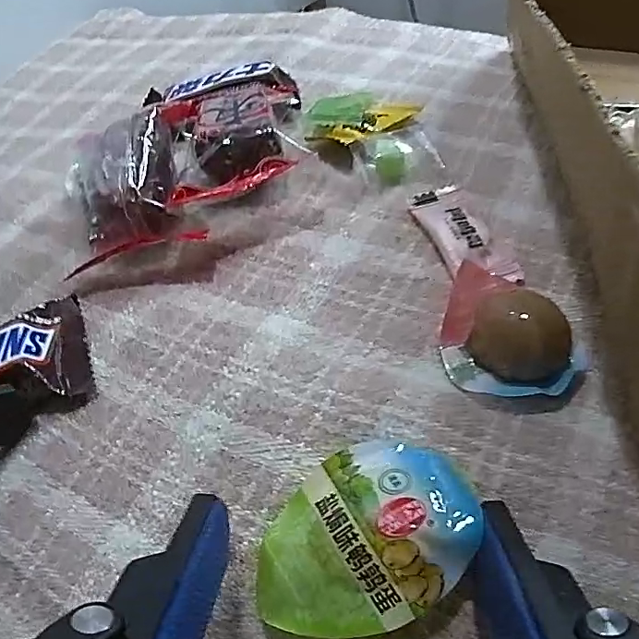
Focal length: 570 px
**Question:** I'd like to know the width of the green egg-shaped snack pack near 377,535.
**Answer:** It measures about 4.9 cm.

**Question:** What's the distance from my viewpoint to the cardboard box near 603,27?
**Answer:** Depth: 25.0 cm.

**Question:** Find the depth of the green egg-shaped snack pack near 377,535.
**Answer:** It's 10.9 cm away.

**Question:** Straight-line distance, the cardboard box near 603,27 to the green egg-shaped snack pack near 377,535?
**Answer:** I get 29.5 cm.

